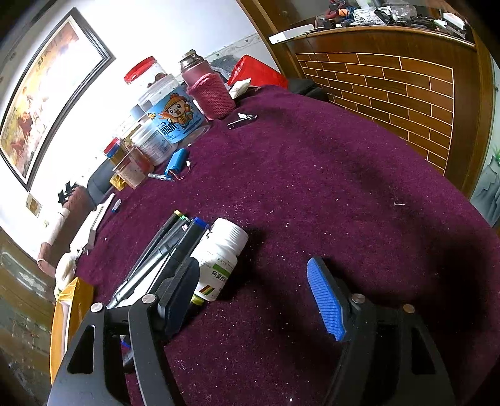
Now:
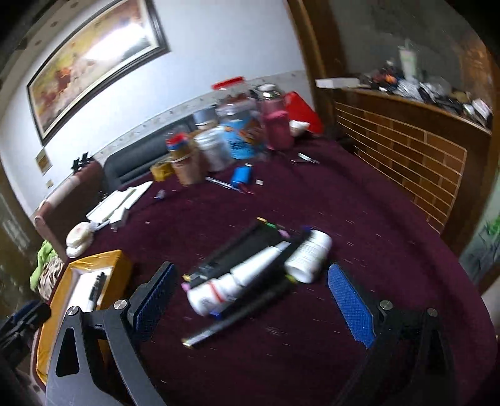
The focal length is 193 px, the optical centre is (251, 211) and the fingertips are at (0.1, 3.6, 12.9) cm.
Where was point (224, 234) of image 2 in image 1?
[151, 238]
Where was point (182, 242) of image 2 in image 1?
[123, 255]
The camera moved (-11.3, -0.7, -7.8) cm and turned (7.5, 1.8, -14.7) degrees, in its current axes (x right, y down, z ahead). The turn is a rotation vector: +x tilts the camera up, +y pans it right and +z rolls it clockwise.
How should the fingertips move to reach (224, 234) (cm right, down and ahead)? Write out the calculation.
Match in image 1: (151, 238)
Lens distortion: too large to triangulate
Depth ≈ 31.2 cm
Right of the camera = (x − centre x) × depth ÷ focal length = (224 − 251) × 31.2 ÷ 193 = -4.4 cm
Down from the camera = (y − centre y) × depth ÷ focal length = (234 − 211) × 31.2 ÷ 193 = 3.7 cm
From the fingertips = (right, down, depth) − fingertips = (-4.4, 3.7, 31.2) − (0.1, 3.6, 12.9) = (-4.5, 0.1, 18.3) cm
Would the fingertips close on that exact spot? no
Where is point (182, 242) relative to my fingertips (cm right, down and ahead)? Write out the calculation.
Match in image 1: (123, 255)
Lens distortion: too large to triangulate
Depth ≈ 32.3 cm
Right of the camera ≈ -12.2 cm
Down from the camera ≈ 5.5 cm
From the fingertips = (right, down, depth) − fingertips = (-12.2, 5.5, 32.3) − (0.1, 3.6, 12.9) = (-12.3, 1.9, 19.4) cm
Would the fingertips close on that exact spot? no
